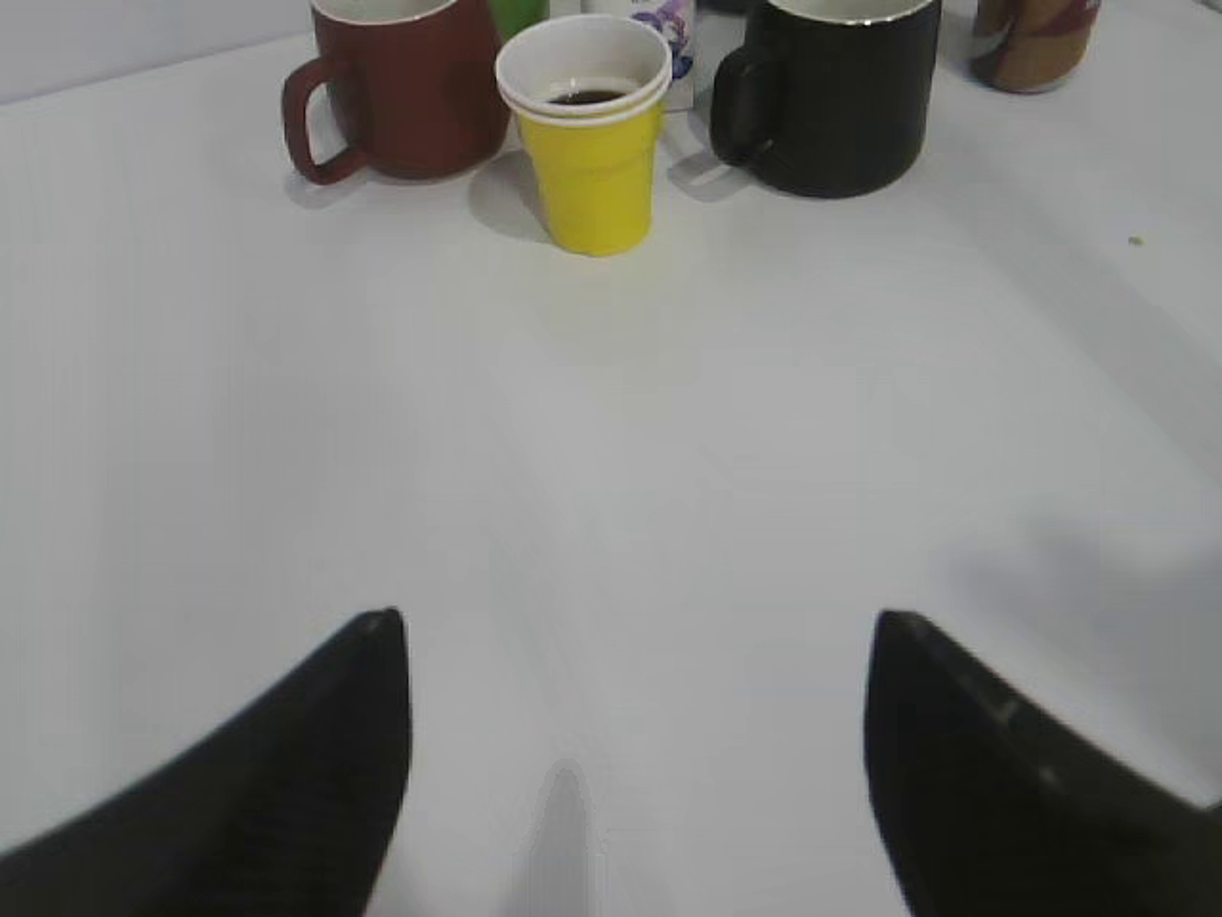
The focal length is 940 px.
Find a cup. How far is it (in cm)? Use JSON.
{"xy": [821, 104], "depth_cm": 41.0}
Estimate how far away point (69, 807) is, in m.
0.282
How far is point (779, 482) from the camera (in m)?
0.340
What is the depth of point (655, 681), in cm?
29.5
